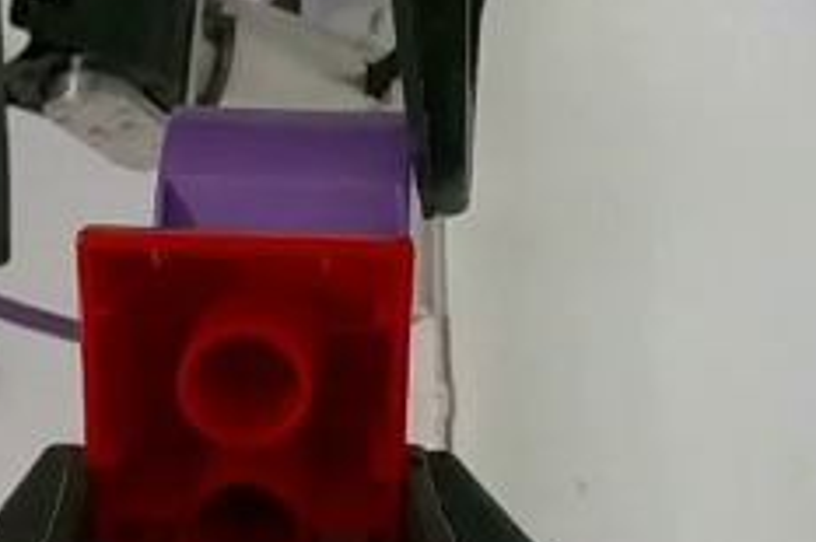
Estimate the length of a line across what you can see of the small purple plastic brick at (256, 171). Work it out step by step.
Real span: about 3.0 cm
Edge pixels: (162, 171), (408, 171)
Span in the image = 408 - 162 = 246 px
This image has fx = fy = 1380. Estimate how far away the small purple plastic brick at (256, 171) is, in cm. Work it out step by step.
Distance from the camera = focal length * real span / span in the image = 1380 * 3.0 / 246 = 16.8 cm
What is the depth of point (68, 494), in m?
0.126
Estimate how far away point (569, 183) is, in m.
0.456
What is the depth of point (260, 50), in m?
0.525
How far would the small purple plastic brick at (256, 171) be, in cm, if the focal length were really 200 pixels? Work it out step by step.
Distance from the camera = focal length * real span / span in the image = 200 * 3.0 / 246 = 2.4 cm
